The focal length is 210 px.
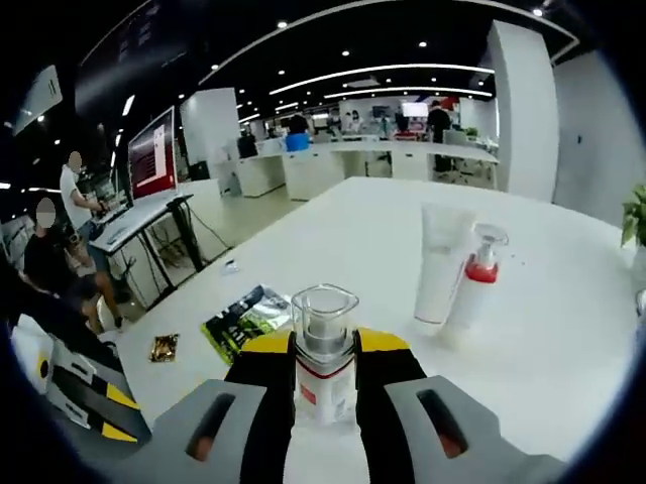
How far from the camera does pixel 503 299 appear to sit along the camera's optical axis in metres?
0.268

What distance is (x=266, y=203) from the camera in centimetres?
327.4

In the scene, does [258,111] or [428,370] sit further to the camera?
[258,111]

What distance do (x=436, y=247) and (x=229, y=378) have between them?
7.89 inches

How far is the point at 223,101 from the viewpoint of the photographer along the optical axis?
357.8 centimetres

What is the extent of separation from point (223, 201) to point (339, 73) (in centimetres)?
398.7

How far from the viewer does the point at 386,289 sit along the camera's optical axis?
35.6 centimetres

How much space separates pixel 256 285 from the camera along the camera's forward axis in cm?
40.4

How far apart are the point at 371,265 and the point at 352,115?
5.698m

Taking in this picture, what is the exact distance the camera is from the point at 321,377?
0.090 metres

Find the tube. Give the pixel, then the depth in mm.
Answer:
(441, 264), 192 mm

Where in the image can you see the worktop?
[565, 353]

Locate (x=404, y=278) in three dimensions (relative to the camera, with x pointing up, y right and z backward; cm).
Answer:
(-7.6, 14.7, -37.3)

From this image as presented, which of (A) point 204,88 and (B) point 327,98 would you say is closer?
(A) point 204,88

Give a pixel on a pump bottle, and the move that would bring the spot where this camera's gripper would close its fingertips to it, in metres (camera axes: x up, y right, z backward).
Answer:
[324,353], offset (0.000, -0.011, 0.035)

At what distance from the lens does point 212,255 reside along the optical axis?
1936 millimetres

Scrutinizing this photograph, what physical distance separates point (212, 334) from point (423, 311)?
322 millimetres

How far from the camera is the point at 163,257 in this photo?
1.835 m

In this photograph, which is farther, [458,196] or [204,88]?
[204,88]

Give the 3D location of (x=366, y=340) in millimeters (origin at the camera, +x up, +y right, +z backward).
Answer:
(-50, 20, -94)
